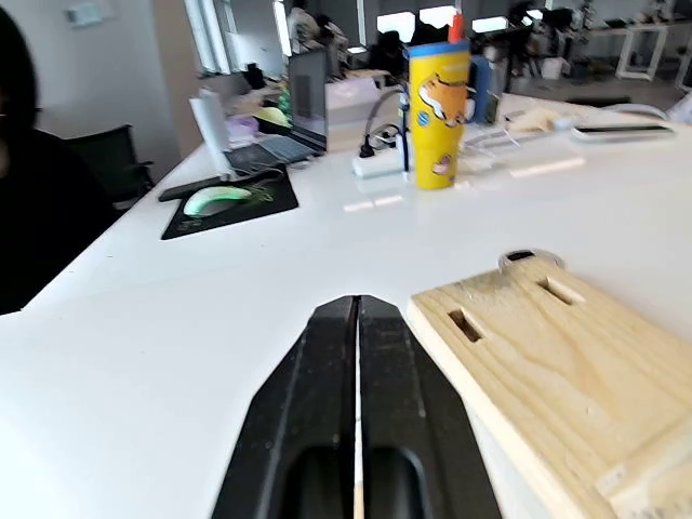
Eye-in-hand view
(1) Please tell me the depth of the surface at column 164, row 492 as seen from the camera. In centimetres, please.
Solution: 20.5 centimetres.
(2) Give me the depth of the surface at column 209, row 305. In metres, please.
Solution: 0.369 metres.
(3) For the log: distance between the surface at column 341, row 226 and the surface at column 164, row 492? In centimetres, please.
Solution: 36.7 centimetres.
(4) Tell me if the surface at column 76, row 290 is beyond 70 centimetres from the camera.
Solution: No.
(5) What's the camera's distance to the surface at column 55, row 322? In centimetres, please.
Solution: 39.0 centimetres.
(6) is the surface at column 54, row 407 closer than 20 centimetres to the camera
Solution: No.
